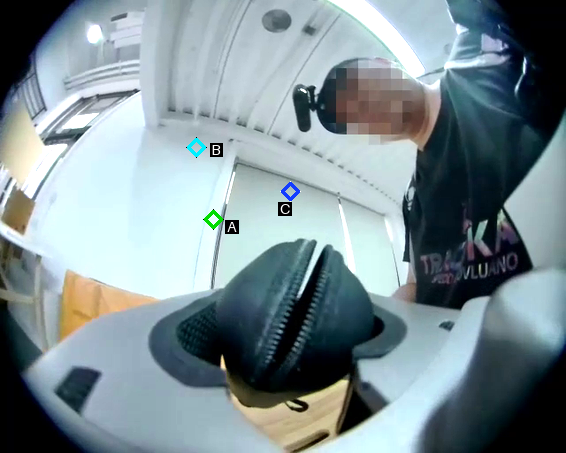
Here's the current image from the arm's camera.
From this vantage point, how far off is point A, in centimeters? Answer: 97 cm
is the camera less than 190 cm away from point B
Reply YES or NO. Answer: YES
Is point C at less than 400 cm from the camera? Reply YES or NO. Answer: YES
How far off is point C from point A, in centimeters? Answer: 105 cm
